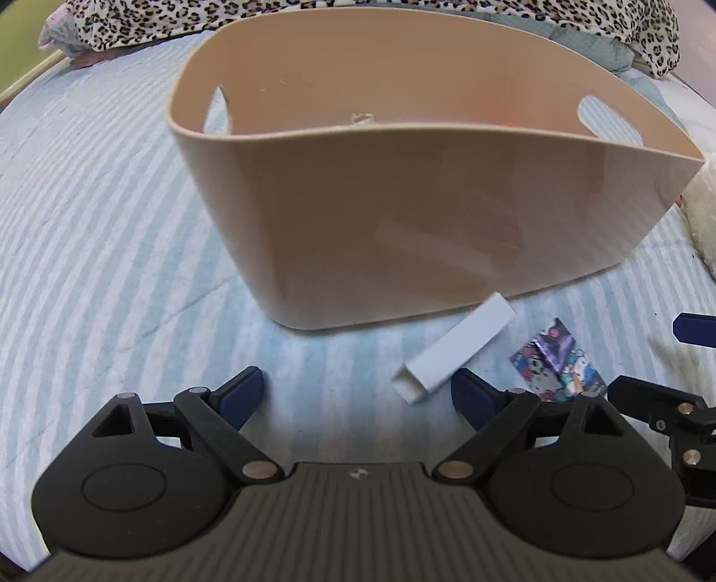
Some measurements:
Is the point at (326,232) nearer the camera than the white box @ (454,347), or is it the reverse? Tell me briefly.
Answer:
Looks like the point at (326,232).
Is the colourful packet @ (557,358) less than 4 inches away from where the picture was taken? Return a boolean.
Answer:
False
is the point at (575,417) closer than 1.5 inches to the camera
Return a boolean.
Answer:
False
What depth does the camera see the beige plastic bin @ (425,215) at, in inches? Roughly is fine. Tell me briefly.
Answer:
The camera is 4 inches from the beige plastic bin @ (425,215).
Give the depth of the point at (170,328) relative to the camera. I need it in inches. Roughly is fine. Tell me briefly.
Answer:
6 inches.
